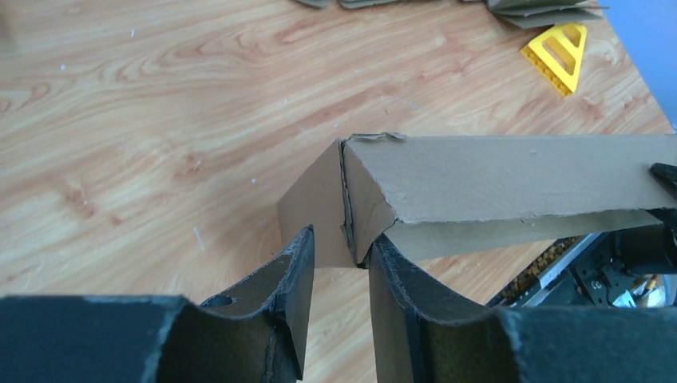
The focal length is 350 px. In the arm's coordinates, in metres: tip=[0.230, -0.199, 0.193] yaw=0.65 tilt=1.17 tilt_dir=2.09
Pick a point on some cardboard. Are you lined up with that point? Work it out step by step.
Cardboard: at (459, 195)
Where the gripper would land if lowered vertically: (323, 242)
Gap right in the image ≈ 0.047 m
Gap up in the image ≈ 0.017 m
Image right, in the arm's axes = (cos(yaw), sin(yaw)) = (cos(0.65), sin(0.65)) = (0.796, 0.605)
Image up, in the arm's axes = (-sin(yaw), cos(yaw)) = (-0.605, 0.796)
Move = gap right × image right + gap up × image up = 0.047 × (0.796, 0.605) + 0.017 × (-0.605, 0.796) = (0.027, 0.042) m
New position = tip + move = (0.230, -0.199) + (0.027, 0.042) = (0.257, -0.157) m
Distance to move = √(0.027² + 0.042²) = 0.050 m
Lined up (within 0.02 m)? 0.050 ≥ 0.02, so no
